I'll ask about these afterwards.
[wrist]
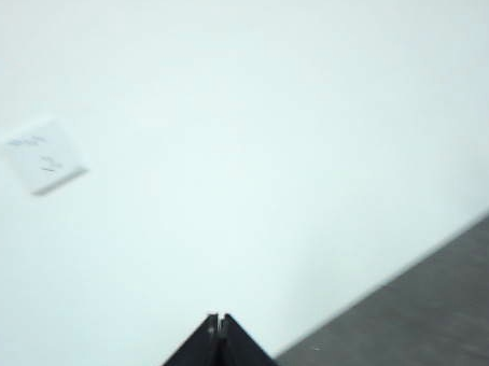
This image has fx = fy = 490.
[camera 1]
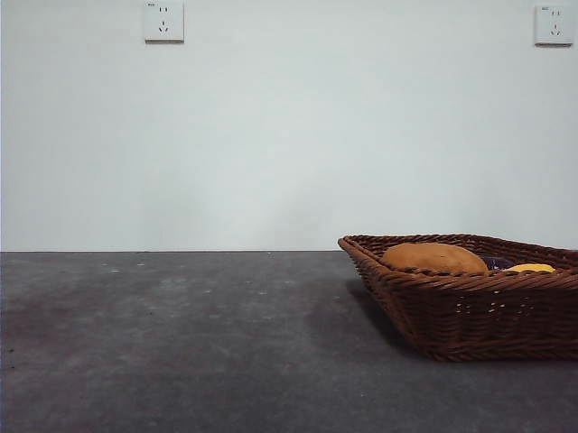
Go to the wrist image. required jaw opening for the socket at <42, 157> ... 9.5 centimetres.
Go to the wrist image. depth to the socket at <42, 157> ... 73.4 centimetres.
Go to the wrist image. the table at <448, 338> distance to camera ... 75.4 centimetres.
